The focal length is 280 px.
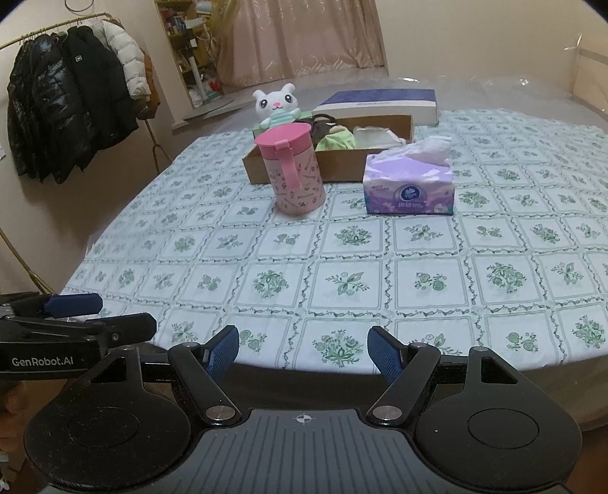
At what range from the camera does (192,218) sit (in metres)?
0.552

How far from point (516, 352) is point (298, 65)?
2.392 meters

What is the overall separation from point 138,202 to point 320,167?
1.744 feet

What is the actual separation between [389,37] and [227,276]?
58.83 inches

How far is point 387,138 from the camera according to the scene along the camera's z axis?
0.525m

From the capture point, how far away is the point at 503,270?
286 mm

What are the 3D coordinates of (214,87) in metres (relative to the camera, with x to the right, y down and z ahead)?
(-0.760, -1.474, 1.995)

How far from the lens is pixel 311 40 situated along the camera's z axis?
5.706 feet

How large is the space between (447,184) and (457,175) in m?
0.141

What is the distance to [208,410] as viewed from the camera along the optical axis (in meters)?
0.061

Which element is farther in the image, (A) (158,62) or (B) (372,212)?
(A) (158,62)

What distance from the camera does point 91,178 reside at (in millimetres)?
1204

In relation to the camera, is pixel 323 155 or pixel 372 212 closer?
pixel 372 212

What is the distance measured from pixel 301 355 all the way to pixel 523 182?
0.490m

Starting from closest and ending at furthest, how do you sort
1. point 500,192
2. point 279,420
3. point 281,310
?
point 279,420 < point 281,310 < point 500,192

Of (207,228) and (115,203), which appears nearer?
(207,228)

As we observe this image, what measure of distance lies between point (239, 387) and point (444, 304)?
255 millimetres

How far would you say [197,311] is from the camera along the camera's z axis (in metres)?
0.366

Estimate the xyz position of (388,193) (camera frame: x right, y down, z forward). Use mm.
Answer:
(122, -99, 389)

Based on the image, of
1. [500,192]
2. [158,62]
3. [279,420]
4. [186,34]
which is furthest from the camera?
[158,62]

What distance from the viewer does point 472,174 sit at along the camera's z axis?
443 mm

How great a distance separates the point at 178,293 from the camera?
0.403 metres

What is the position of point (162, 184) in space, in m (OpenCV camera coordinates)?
(-0.417, -0.228, 0.740)
